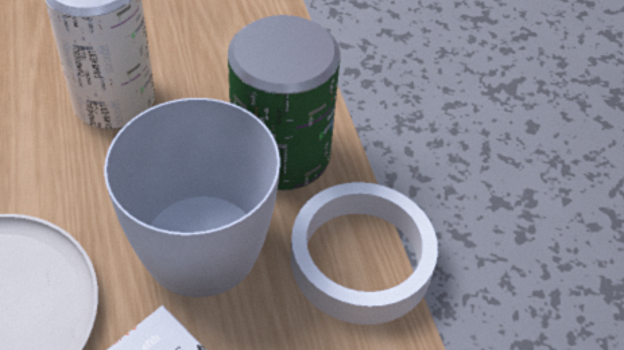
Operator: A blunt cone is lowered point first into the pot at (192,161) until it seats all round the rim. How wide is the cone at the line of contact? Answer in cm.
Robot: 10.2
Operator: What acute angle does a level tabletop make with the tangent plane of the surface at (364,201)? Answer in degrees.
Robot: 89
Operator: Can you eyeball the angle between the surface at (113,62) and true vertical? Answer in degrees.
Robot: 0
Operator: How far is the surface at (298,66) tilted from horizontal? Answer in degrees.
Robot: 0
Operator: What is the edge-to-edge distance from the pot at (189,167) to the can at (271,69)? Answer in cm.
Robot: 0.9
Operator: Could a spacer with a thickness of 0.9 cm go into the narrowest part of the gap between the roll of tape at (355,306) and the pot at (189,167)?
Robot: yep
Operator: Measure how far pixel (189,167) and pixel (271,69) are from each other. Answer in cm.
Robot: 9.9
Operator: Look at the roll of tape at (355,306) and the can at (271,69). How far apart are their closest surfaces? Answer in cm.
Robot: 2.1
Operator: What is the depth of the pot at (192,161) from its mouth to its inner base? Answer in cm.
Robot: 8.9
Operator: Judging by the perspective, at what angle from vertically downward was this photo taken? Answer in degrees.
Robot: 38
